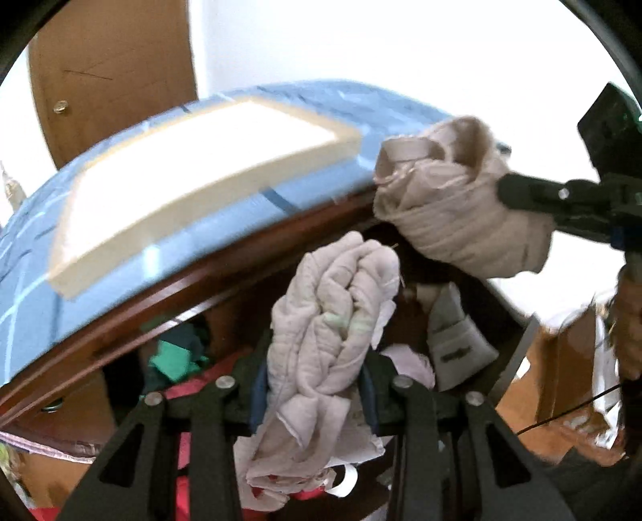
Operator: the depth at the cream tray at [193, 176]? (in m) Use a full sentence.
Robot: The cream tray at [193, 176] has a depth from the camera of 0.238 m.
Operator: What's the distance from my viewpoint to the bunched white underwear at [333, 317]? (in m) Use a full sentence.
Robot: Relative to the camera, the bunched white underwear at [333, 317] sits at a depth of 0.100 m.
Operator: What distance is there between the surface at [239, 450] and the cream tray at [193, 176]? (in m) Use a full sentence.
Robot: The distance of the surface at [239, 450] from the cream tray at [193, 176] is about 0.263 m.
Operator: How much distance separates the camera from the surface at [239, 450]? (in m) Use a full sentence.
Robot: The camera sees the surface at [239, 450] at a depth of 0.091 m.
Operator: dist the surface at [282, 462] to the bunched white underwear at [333, 317]? (in m) Use a full sentence.
Robot: The surface at [282, 462] and the bunched white underwear at [333, 317] are 0.075 m apart.
Operator: What's the z-distance of the surface at [204, 135] from the camera? (in m) Use a full sentence.
Robot: The picture puts the surface at [204, 135] at a depth of 0.296 m.
Operator: depth from camera for the surface at [282, 462]
(in m) Use a full sentence.
Robot: The distance from the camera to the surface at [282, 462] is 0.090 m.
